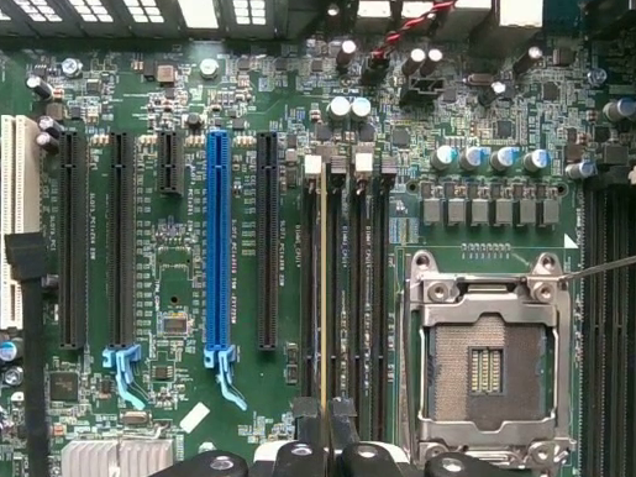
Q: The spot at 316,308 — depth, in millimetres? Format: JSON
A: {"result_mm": 208}
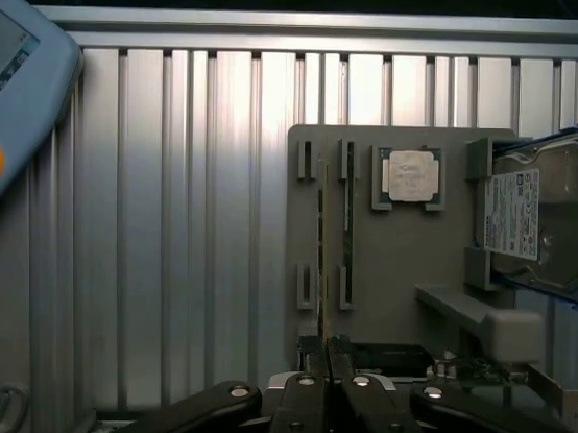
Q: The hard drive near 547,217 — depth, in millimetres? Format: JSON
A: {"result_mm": 261}
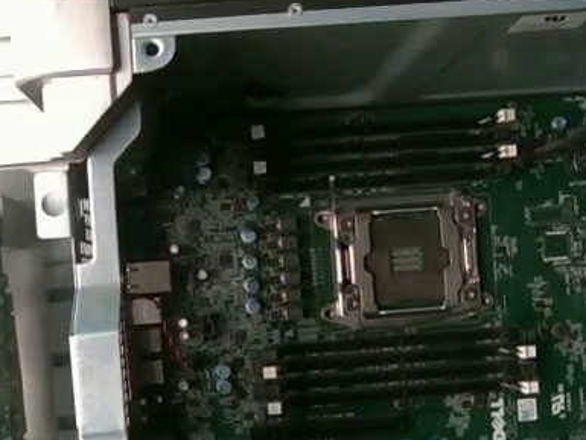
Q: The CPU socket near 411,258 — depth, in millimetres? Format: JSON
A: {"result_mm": 365}
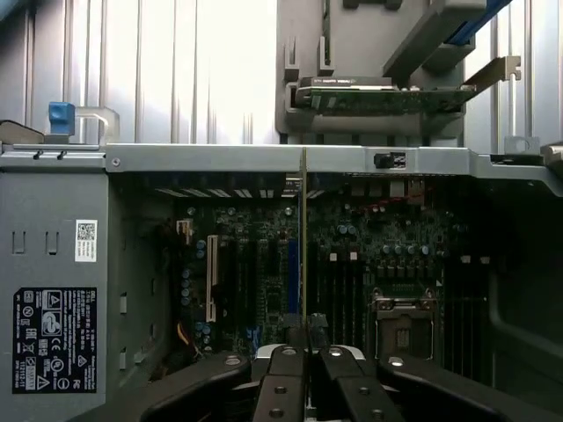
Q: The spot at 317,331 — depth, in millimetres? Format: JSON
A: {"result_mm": 133}
